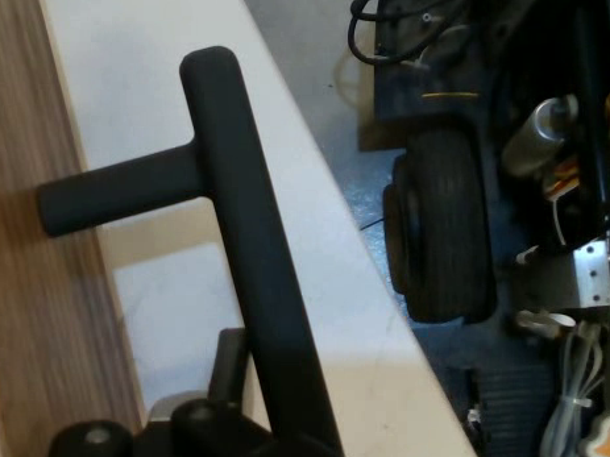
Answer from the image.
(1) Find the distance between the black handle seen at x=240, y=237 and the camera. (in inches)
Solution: about 6.9 in
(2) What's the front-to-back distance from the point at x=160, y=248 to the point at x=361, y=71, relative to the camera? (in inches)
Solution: about 23.7 in
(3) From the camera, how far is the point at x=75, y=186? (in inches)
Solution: about 7.4 in
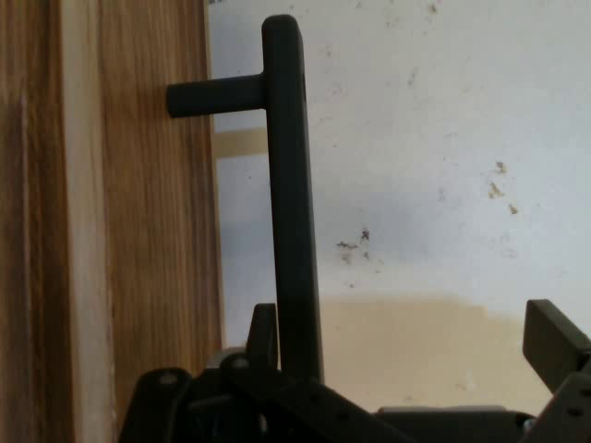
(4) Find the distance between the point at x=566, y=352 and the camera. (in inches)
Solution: about 5.7 in
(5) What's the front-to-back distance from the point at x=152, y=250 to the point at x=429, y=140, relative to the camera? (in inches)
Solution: about 2.7 in
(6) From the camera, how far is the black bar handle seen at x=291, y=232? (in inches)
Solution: about 8.3 in
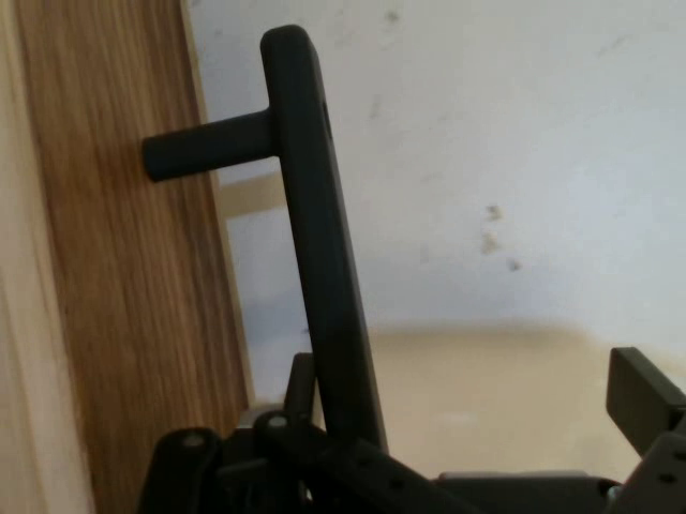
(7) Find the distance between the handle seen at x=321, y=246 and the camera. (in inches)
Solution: about 6.6 in
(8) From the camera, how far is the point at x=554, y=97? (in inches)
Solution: about 9.3 in
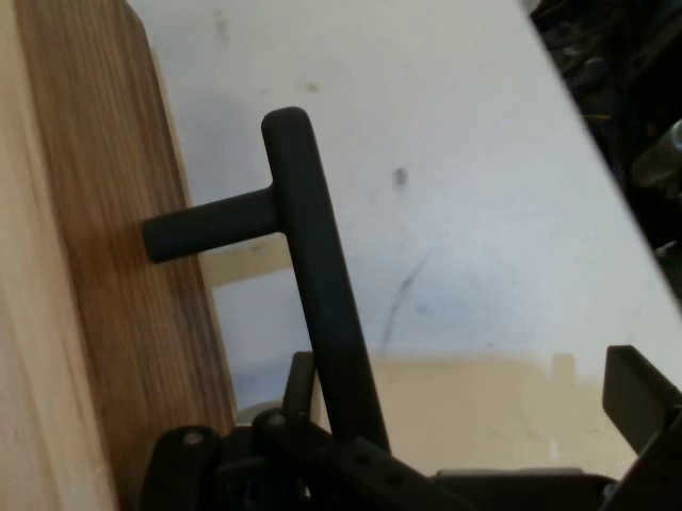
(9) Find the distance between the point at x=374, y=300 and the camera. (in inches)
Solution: about 9.7 in
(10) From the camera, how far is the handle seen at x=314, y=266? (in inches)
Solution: about 6.8 in
